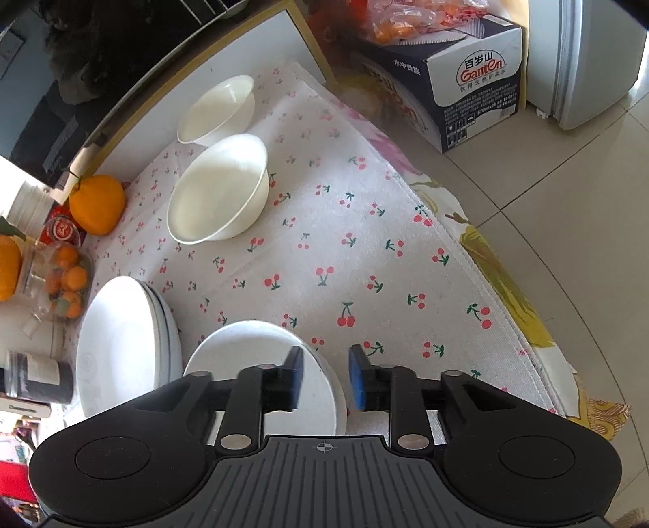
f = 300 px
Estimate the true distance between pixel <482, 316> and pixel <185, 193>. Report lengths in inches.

11.0 inches.

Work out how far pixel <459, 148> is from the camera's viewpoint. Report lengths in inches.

21.7 inches.

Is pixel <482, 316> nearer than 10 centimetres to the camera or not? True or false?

False.

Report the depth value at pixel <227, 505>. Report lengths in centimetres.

3.8 centimetres.

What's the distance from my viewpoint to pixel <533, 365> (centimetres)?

14.5 centimetres.

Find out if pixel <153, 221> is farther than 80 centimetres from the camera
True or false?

False.

